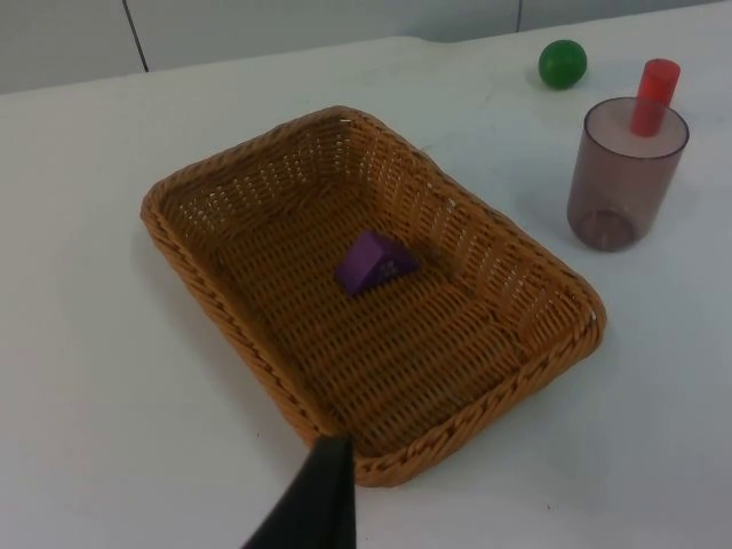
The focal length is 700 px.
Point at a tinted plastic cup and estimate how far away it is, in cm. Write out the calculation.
Position in the image: (623, 170)
Edges: (577, 161), (667, 189)
Size in the image = √((667 - 577)² + (189 - 161)²) = 94 px
Actual size ≈ 6.6 cm
Depth = focal length · actual size / size in the image = 700 · 6.6 / 94 = 49.1 cm
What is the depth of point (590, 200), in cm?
52.0
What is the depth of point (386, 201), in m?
0.582
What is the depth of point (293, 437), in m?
0.451
